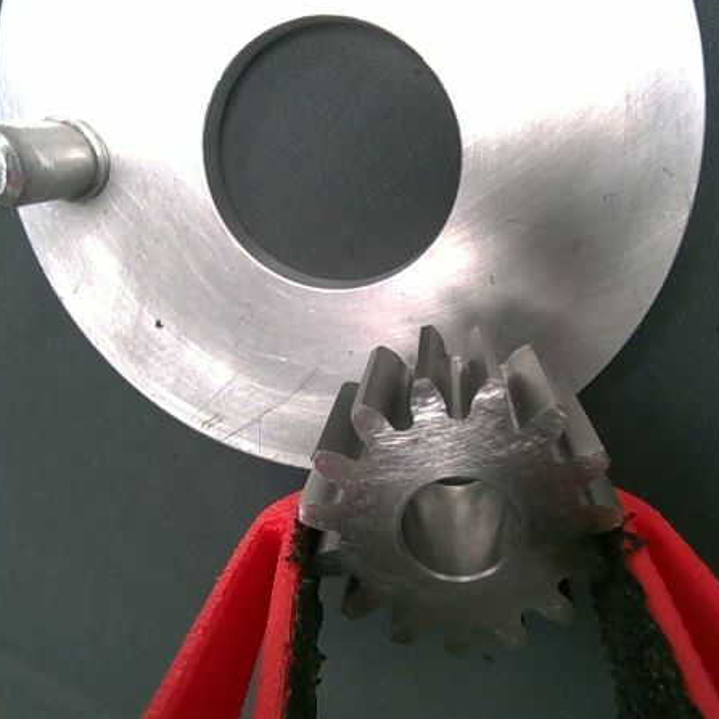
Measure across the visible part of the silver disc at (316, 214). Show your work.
Actual size ≈ 13.2 cm
Edge pixels: (21, 214), (687, 214)
Size in pixels = 687 − 21 = 666 px
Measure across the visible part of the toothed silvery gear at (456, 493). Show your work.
Actual size ≈ 4.6 cm
Edge pixels: (388, 349), (524, 635)
Size in pixels = √((524 − 388)² + (635 − 349)²) = 317 px
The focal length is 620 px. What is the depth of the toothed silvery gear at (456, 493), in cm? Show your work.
Distance = focal length × actual size / size in pixels = 620 × 4.6 / 317 = 9.0 cm
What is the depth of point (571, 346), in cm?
12.4
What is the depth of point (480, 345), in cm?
9.2
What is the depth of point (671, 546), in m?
0.077
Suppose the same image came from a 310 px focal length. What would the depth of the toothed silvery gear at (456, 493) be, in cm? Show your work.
Distance = focal length × actual size / size in pixels = 310 × 4.6 / 317 = 4.5 cm
